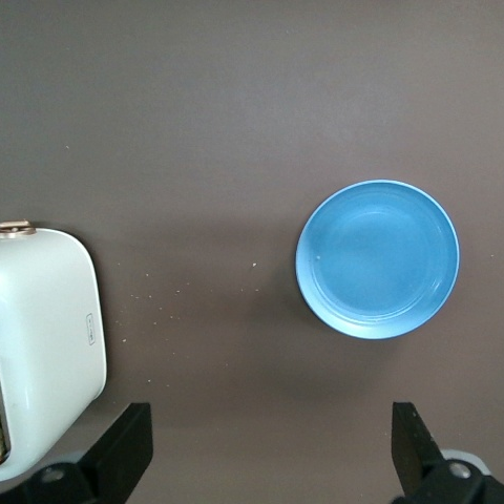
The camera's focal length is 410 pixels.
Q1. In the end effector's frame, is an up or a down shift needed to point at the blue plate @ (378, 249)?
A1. up

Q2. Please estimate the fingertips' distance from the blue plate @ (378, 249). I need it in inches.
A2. 14.5 inches

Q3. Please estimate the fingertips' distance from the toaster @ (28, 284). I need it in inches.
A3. 12.7 inches

